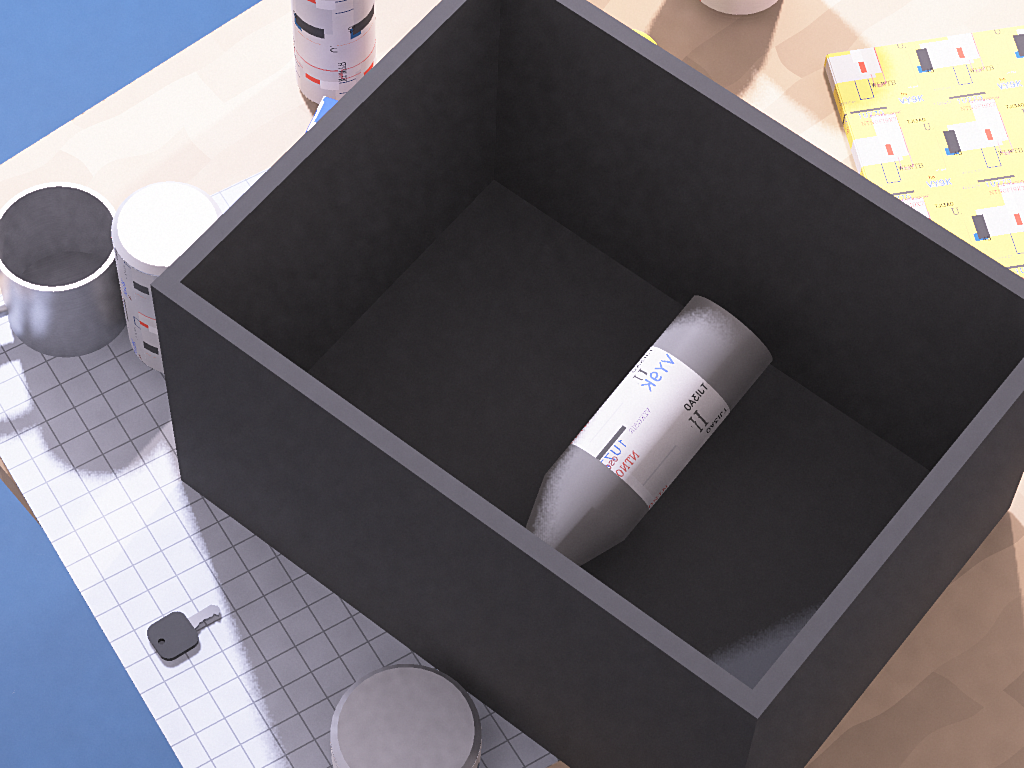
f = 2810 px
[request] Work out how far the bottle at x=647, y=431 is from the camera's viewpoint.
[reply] As far as I can tell, the bottle at x=647, y=431 is 5.3 feet from the camera.
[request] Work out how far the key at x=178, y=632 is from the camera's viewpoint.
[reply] As far as I can tell, the key at x=178, y=632 is 5.4 feet from the camera.
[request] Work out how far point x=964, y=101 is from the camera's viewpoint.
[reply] As far as I can tell, point x=964, y=101 is 6.0 feet from the camera.
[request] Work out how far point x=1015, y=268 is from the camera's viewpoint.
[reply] As far as I can tell, point x=1015, y=268 is 5.8 feet from the camera.
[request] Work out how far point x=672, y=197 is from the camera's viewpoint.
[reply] As far as I can tell, point x=672, y=197 is 5.5 feet from the camera.
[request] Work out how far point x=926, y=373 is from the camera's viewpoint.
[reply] As far as I can tell, point x=926, y=373 is 5.3 feet from the camera.
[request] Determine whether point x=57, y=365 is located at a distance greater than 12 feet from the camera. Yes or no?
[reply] no
